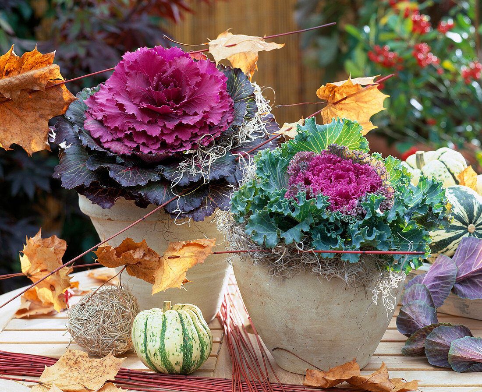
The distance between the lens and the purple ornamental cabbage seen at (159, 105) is 85 cm.
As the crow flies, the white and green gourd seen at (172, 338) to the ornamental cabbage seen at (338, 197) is 25 cm.
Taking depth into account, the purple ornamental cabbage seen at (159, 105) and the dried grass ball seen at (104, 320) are 28 cm apart.
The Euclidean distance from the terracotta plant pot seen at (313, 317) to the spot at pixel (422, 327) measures 17 cm.
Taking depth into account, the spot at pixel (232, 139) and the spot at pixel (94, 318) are 29 cm apart.
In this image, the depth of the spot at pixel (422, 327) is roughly 85 cm.
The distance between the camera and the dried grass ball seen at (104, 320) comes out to 84 cm.
